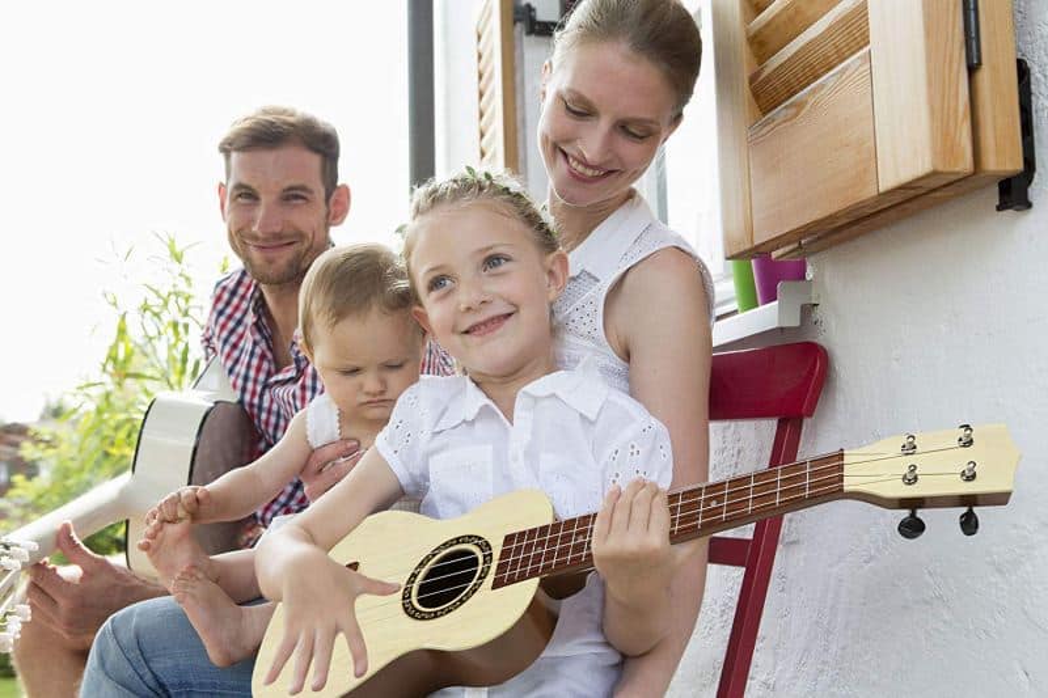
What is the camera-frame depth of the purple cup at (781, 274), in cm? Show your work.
Opposite edges: (754, 276), (806, 276)
Physical size across the line of sight: about 7.6 cm
Size in the image = 806 - 754 = 52 px
Focal length: about 1140 px
Depth = focal length * physical size / size in the image = 1140 * 7.6 / 52 = 166.6 cm
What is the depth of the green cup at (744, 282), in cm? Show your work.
Opposite edges: (740, 259), (748, 310)
Physical size across the line of sight: about 8.0 cm
Size in the image = sqrt((748 - 740)^2 + (310 - 259)^2) = 52 px
Depth = focal length * physical size / size in the image = 1140 * 8.0 / 52 = 175.4 cm
